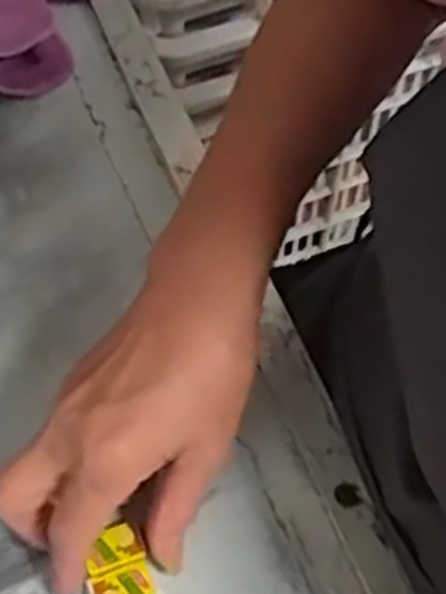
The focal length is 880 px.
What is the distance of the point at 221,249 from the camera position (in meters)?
0.354

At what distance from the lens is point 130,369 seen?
1.143ft

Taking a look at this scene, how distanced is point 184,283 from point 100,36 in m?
0.263

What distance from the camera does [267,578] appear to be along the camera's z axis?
0.394 m

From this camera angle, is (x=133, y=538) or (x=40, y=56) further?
(x=40, y=56)

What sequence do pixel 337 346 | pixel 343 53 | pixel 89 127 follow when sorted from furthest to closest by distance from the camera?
pixel 89 127 > pixel 337 346 > pixel 343 53

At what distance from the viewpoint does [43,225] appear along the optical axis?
0.485 m

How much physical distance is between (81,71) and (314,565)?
0.322 meters

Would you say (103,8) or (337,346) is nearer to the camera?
(337,346)

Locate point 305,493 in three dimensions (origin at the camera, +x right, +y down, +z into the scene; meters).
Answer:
(0.038, 0.090, 0.414)

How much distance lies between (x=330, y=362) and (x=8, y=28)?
0.289m

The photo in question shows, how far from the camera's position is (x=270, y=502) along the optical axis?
0.409m

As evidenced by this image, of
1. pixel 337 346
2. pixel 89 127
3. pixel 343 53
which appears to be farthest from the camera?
pixel 89 127

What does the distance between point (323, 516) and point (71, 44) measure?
0.325 m

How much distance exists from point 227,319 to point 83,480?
0.272ft

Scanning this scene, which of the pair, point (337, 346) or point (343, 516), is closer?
point (343, 516)

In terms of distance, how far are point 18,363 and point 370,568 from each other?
196 mm

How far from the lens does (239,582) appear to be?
0.391 meters

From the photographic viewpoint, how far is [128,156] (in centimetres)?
50.9

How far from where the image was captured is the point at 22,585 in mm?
389

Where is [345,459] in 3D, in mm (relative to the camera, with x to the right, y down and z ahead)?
(57, 76, 420)

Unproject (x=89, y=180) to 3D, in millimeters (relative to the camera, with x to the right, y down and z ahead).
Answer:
(-77, -67, 500)

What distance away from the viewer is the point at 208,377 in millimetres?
349
